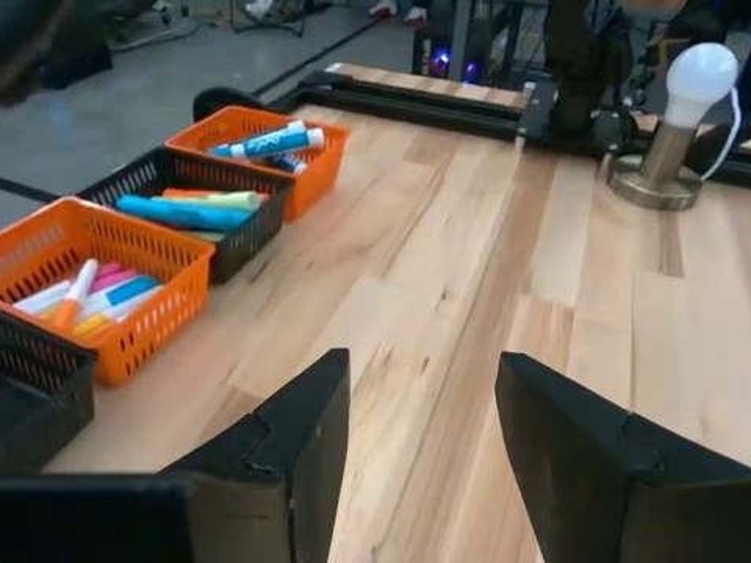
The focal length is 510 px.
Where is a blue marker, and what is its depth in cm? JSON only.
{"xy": [194, 218], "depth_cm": 42.3}
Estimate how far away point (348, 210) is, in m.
0.512
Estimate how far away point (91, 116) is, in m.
2.774
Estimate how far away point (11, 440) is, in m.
0.248
